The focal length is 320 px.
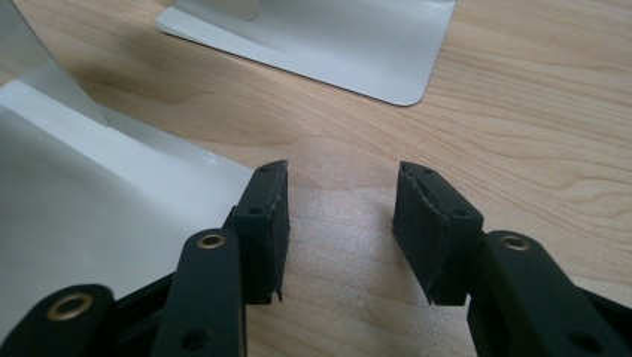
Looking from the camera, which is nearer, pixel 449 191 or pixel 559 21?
pixel 449 191

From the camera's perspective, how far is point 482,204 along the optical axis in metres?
0.115

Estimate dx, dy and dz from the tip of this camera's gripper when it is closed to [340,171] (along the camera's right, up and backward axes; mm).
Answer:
(1, 11, -9)

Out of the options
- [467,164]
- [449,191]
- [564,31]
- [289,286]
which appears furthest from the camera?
[564,31]

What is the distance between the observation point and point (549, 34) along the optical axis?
0.163 m

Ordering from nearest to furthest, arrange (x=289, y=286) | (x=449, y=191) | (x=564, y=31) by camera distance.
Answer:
1. (x=449, y=191)
2. (x=289, y=286)
3. (x=564, y=31)

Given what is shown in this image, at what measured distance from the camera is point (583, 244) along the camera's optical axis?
10.8 cm

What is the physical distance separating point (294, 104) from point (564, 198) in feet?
0.357

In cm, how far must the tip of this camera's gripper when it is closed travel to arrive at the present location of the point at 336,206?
0.3

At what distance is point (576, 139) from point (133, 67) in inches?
7.67

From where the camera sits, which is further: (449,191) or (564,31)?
(564,31)

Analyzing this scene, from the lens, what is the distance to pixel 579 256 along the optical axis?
10.6cm

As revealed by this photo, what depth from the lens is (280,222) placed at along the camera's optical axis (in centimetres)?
8.3

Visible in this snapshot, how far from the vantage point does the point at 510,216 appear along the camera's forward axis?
11.3cm

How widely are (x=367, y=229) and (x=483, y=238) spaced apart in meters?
0.045

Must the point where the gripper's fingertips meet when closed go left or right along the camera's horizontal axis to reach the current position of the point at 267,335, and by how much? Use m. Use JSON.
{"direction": "left", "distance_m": 0.023}

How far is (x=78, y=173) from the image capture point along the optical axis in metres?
0.120

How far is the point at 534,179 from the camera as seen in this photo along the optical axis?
0.121 m

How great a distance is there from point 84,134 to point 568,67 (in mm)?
217

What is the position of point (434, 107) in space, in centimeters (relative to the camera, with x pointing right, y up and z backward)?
(5.1, 3.1, -13.8)

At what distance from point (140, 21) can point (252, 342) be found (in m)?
0.165

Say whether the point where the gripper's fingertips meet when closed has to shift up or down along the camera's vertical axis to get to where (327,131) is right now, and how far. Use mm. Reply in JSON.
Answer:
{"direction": "up", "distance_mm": 28}

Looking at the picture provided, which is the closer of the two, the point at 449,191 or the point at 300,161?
the point at 449,191

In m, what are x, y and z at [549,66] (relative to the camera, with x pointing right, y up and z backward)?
(0.111, 0.054, -0.152)

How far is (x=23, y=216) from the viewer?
0.365 feet

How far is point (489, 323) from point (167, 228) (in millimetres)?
97

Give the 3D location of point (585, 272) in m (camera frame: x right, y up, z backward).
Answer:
(0.087, -0.030, -0.103)
